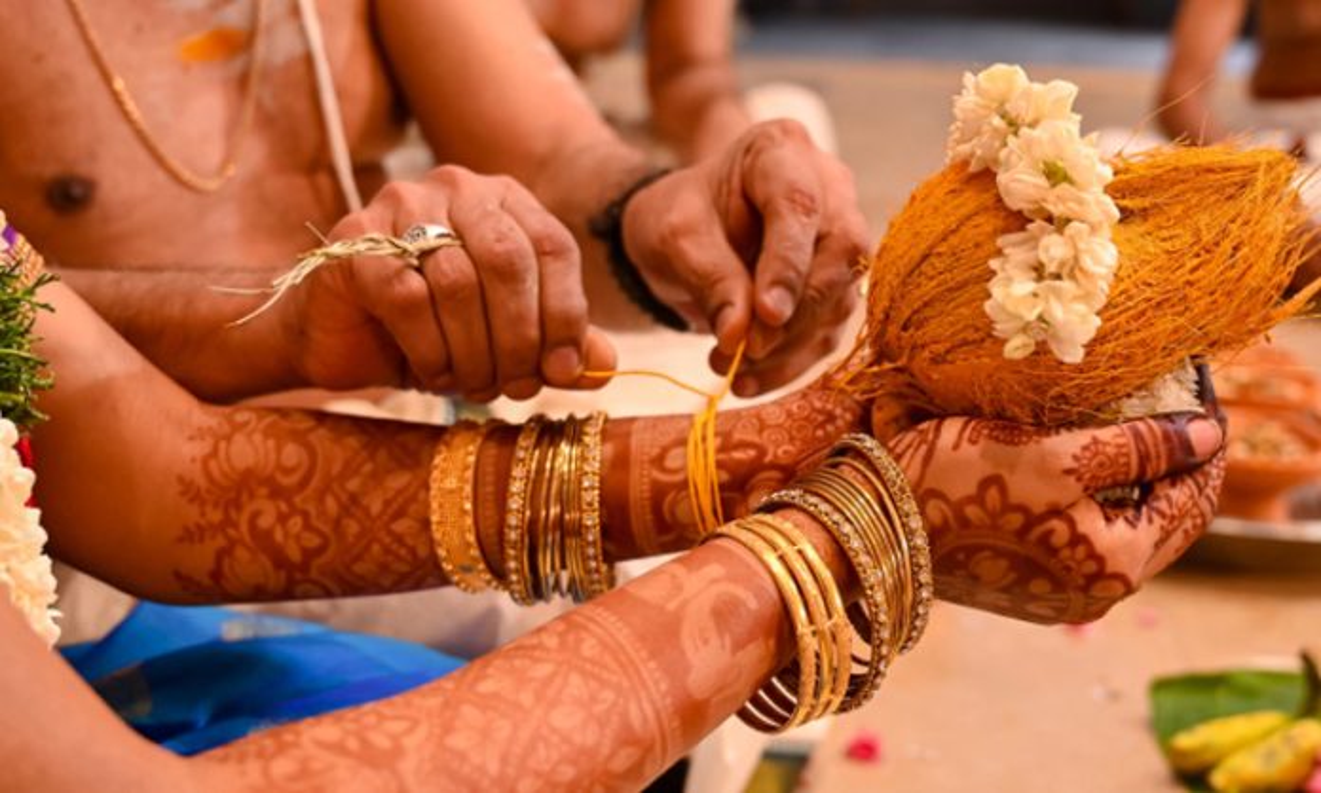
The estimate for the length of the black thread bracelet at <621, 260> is 7.2 centimetres.
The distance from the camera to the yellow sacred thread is 102.7 centimetres.
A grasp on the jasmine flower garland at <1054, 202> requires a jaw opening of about 4.5 centimetres.
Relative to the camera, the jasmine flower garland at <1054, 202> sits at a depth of 91.1 centimetres.
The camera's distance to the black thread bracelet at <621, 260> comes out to 125.3 centimetres.
